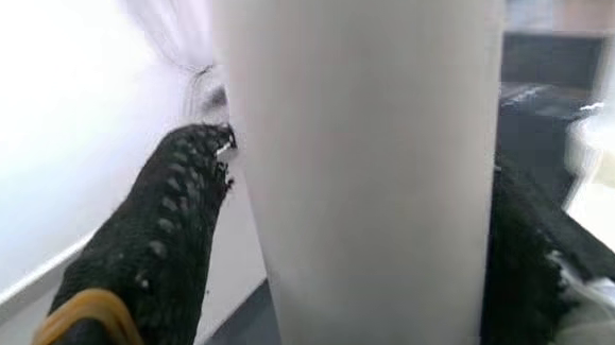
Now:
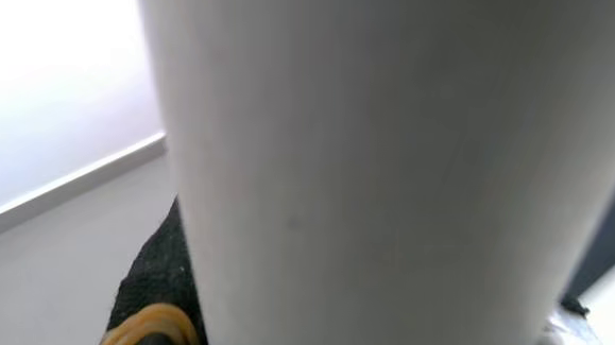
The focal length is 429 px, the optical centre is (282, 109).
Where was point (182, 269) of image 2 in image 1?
on the gripper
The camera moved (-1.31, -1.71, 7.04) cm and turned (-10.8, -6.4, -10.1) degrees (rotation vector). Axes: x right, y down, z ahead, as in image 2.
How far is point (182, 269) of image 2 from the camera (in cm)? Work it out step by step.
Match in image 1: it moves with the camera, so can't triangulate
Estimated depth ≈ 7.1 cm
